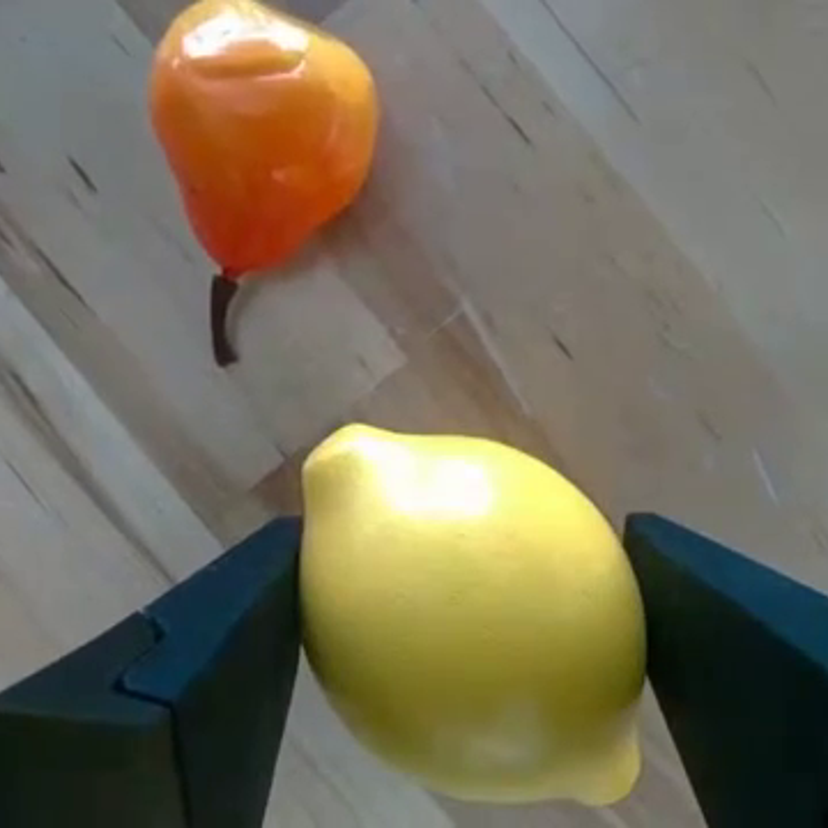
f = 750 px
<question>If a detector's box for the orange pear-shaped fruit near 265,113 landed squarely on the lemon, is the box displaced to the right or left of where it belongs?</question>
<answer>right</answer>
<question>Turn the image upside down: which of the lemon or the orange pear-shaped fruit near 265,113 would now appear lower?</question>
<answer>the orange pear-shaped fruit</answer>
